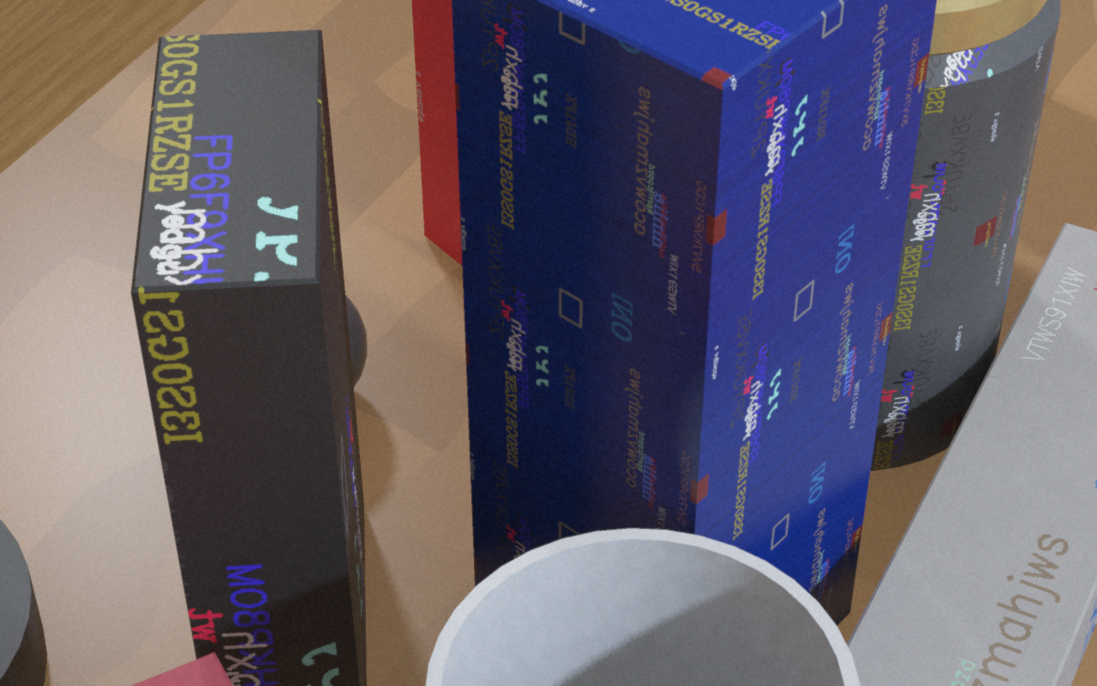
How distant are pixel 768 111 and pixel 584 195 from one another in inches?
1.71

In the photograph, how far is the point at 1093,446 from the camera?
0.533 metres

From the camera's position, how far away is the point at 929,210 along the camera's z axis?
512mm

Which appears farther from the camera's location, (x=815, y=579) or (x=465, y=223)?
(x=815, y=579)

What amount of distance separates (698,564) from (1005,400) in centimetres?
14.0

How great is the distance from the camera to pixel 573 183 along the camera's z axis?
410 mm

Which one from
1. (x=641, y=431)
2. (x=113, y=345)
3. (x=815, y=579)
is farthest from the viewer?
(x=113, y=345)

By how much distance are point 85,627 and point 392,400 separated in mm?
111

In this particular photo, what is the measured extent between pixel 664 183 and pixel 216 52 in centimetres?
12.1

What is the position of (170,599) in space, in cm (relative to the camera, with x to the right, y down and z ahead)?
(-9.8, 6.6, 54.6)

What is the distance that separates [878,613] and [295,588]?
0.446 ft

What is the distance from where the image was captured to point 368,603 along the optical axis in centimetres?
54.5

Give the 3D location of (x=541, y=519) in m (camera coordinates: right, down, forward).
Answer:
(-0.002, 0.040, 0.482)

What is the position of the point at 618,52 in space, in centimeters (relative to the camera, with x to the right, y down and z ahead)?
(1.3, -5.2, 38.1)

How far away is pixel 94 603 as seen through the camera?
1.790 ft

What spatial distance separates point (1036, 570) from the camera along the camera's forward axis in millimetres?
503

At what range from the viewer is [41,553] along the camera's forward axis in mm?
558

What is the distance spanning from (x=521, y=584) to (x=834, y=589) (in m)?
0.117

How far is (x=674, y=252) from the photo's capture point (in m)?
0.400

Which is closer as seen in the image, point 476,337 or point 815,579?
point 476,337

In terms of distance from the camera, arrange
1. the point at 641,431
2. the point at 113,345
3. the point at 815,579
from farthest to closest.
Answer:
the point at 113,345
the point at 815,579
the point at 641,431

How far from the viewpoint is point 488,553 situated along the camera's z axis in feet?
1.662

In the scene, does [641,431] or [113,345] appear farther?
[113,345]
